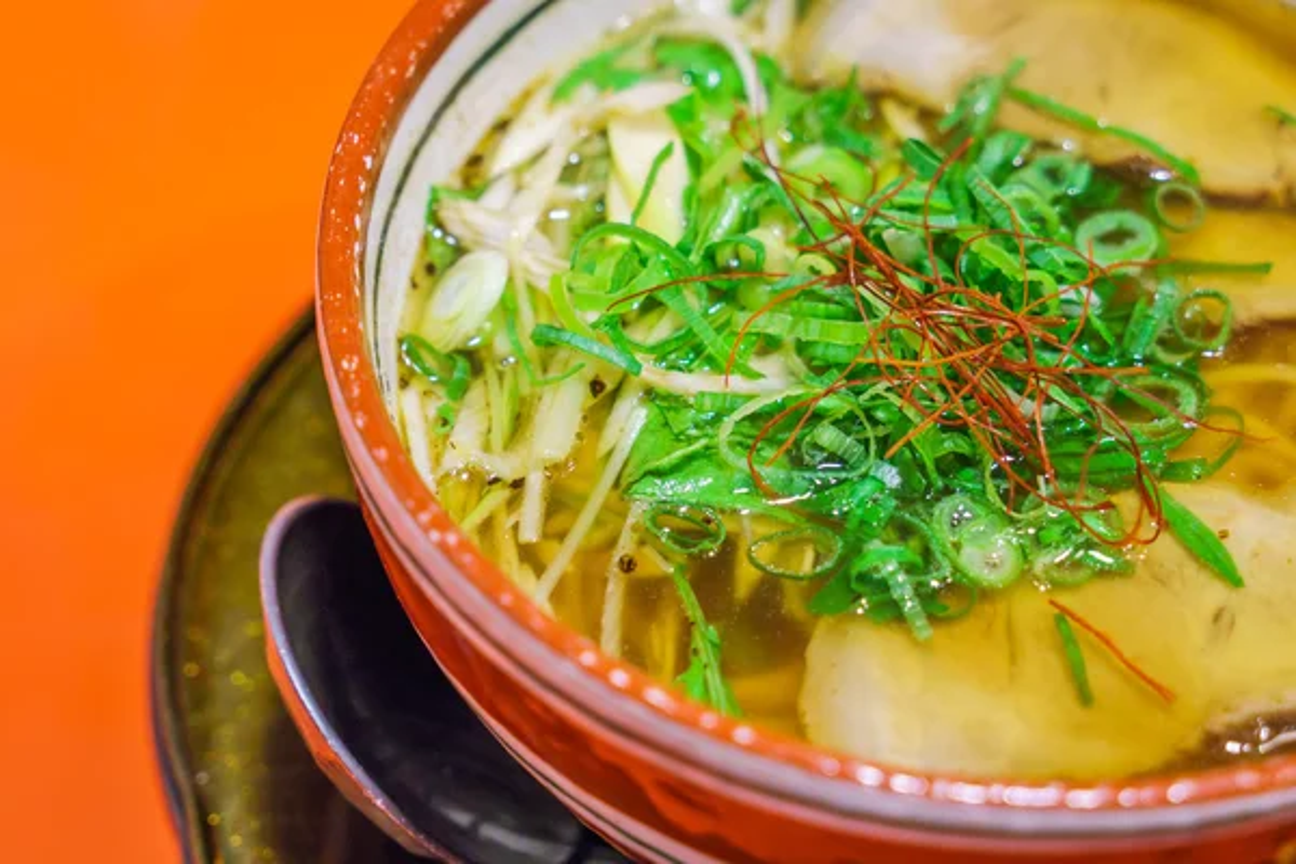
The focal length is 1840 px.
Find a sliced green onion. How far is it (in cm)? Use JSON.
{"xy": [703, 653], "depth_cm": 29.7}
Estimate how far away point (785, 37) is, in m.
0.380
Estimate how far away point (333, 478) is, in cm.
37.1
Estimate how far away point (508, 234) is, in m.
0.338
